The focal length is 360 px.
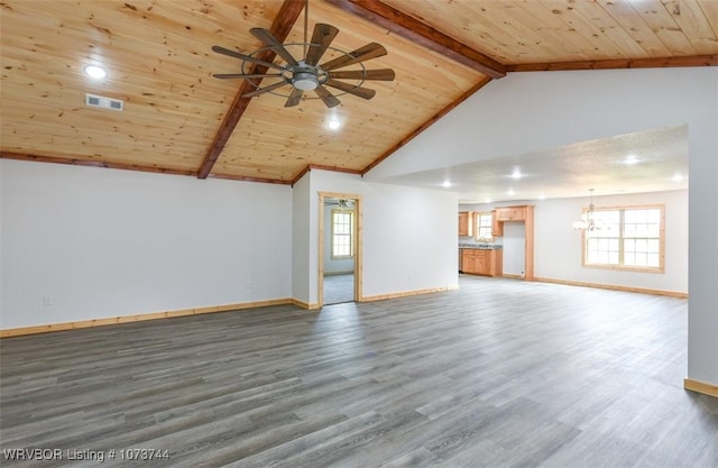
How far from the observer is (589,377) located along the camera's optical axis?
352 centimetres

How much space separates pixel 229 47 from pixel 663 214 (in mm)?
9634

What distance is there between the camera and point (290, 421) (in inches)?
107

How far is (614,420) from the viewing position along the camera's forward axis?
2723mm

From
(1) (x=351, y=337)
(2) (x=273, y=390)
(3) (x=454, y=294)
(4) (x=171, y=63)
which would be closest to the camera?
(2) (x=273, y=390)

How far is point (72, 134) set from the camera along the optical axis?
4.75 m

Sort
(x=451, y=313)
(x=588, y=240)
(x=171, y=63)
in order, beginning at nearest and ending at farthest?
(x=171, y=63) < (x=451, y=313) < (x=588, y=240)

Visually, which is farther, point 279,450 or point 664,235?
point 664,235

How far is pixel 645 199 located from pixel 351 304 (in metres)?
7.48

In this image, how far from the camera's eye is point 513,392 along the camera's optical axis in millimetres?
3205

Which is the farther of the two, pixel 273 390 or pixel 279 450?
pixel 273 390

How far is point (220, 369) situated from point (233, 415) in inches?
41.0

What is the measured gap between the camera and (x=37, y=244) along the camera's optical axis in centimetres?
512

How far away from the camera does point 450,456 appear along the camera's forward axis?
2297mm

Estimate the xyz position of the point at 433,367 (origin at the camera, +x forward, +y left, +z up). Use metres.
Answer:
(3.78, -0.78, -1.39)

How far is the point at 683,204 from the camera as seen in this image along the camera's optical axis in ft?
26.6

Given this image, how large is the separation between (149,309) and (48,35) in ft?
13.3

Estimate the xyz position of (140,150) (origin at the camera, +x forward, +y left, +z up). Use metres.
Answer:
(5.41, 3.24, 1.23)

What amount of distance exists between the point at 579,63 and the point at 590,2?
146 cm

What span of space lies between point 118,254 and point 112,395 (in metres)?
3.21

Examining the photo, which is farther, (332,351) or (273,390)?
(332,351)

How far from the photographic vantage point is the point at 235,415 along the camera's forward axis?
9.18 ft

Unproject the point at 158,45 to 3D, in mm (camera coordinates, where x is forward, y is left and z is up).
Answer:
(3604, 1983, 1867)
